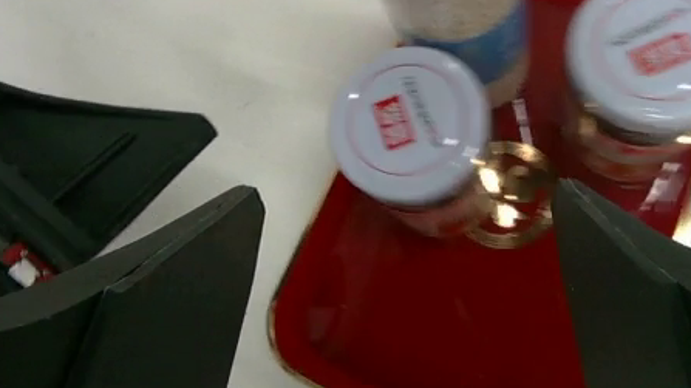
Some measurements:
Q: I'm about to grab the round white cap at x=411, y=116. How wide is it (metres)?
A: The round white cap at x=411, y=116: about 0.061 m.
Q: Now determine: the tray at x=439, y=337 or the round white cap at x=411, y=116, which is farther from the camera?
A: The tray is the farther one.
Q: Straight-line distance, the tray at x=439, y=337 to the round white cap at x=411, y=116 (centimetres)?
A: Best guess: 12.4 cm.
